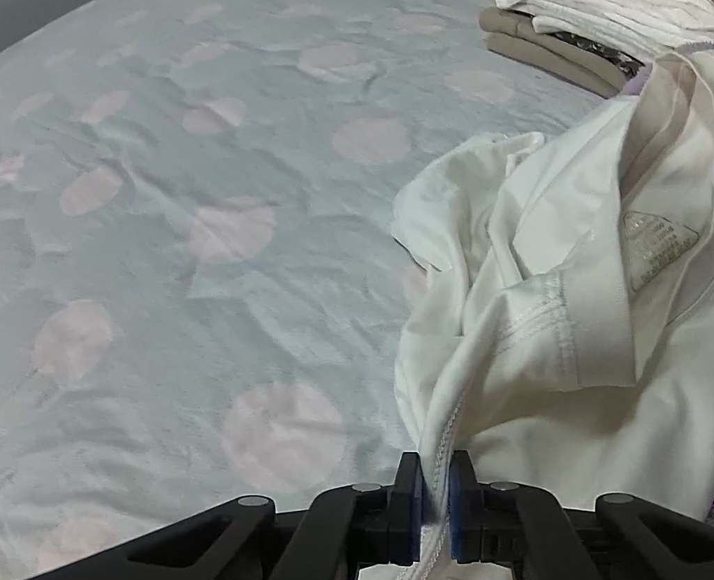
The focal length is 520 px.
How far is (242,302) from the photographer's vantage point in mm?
318

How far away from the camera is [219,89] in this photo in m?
0.493

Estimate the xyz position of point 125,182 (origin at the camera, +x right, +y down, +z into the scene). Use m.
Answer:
(-0.198, -0.093, 0.410)

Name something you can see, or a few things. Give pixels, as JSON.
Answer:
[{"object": "white cotton T-shirt", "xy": [631, 265]}]

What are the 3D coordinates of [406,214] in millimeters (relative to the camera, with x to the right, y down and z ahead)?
(32, -50, 346)

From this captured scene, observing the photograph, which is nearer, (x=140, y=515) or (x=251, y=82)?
(x=140, y=515)

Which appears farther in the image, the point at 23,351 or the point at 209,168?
the point at 209,168

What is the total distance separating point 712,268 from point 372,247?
206mm

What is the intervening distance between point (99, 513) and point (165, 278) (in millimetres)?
155

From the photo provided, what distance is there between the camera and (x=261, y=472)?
10.20 inches

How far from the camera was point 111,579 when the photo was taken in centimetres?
6.2

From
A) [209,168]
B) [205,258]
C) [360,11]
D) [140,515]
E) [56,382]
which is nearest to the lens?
[140,515]

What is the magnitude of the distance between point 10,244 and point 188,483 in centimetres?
28.9

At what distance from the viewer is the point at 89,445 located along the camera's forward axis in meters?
0.260

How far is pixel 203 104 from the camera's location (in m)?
0.477

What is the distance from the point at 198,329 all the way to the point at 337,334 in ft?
0.277

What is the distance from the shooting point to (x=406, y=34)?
536 millimetres

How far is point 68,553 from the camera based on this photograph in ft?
0.720
